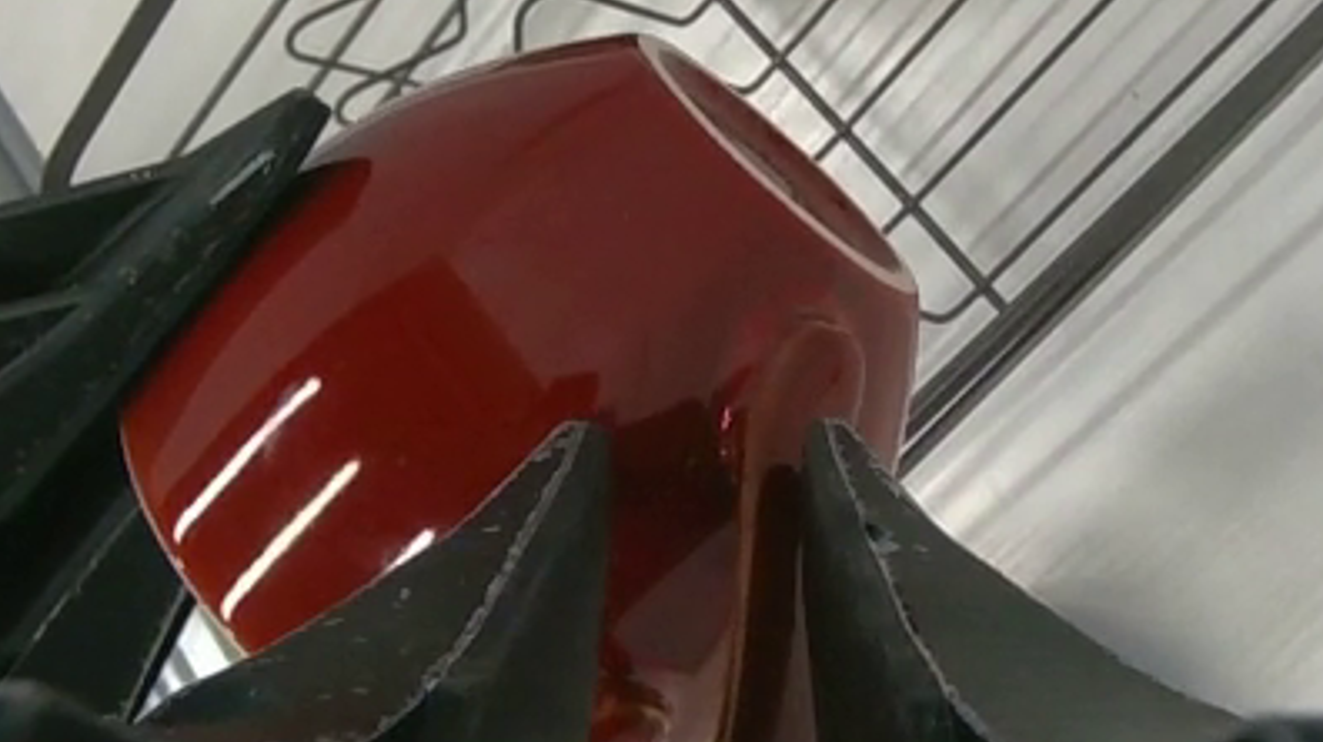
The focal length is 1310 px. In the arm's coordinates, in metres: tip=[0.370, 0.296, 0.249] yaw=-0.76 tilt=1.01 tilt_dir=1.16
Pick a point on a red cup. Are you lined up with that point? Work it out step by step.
Red cup: pixel (572, 232)
Going straight down, the gripper lands at: (713, 443)
Error right in the picture ≈ -0.017 m
Error up in the picture ≈ 0.024 m
Picture right, in the arm's axes = (cos(yaw), sin(yaw)) = (cos(-0.76), sin(-0.76)) = (0.725, -0.689)
Picture up, in the arm's axes = (-sin(yaw), cos(yaw)) = (0.689, 0.725)
Move = error right × picture right + error up × picture up = -0.017 × (0.725, -0.689) + 0.024 × (0.689, 0.725) = (0.004, 0.029) m
New position = tip + move = (0.370, 0.296) + (0.004, 0.029) = (0.374, 0.325) m
Length of the move = √(0.004² + 0.029²) = 0.029 m
Lined up (within 0.02 m)? 0.029 ≥ 0.02, so no
